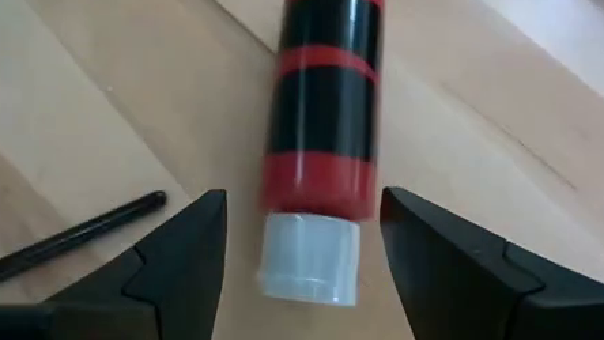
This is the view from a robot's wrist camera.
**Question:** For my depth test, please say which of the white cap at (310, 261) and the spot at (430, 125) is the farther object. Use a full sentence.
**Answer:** Between the white cap at (310, 261) and the spot at (430, 125), the more distant from the lens is the spot at (430, 125).

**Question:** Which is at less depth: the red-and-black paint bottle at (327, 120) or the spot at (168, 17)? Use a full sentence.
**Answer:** Between the red-and-black paint bottle at (327, 120) and the spot at (168, 17), the one more in the foreground is the red-and-black paint bottle at (327, 120).

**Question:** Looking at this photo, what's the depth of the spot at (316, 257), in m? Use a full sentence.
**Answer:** The camera sees the spot at (316, 257) at a depth of 0.117 meters.

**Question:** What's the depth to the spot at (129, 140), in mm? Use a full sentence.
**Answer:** The distance from the camera to the spot at (129, 140) is 148 millimeters.

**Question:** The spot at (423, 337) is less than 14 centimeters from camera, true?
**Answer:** yep

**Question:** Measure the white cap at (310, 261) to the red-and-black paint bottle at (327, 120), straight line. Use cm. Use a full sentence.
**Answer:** The actual distance between the white cap at (310, 261) and the red-and-black paint bottle at (327, 120) is close to 3.7 centimeters.

